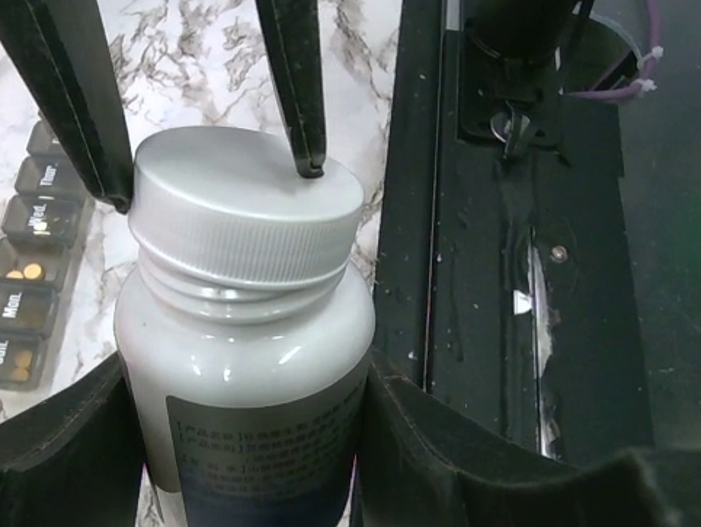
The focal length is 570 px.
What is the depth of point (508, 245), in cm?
36.0
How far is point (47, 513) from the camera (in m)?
0.08
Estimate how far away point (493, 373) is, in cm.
32.3
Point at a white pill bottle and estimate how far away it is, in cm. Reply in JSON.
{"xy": [246, 307], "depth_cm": 8.8}
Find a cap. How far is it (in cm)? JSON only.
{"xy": [223, 208], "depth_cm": 7.9}
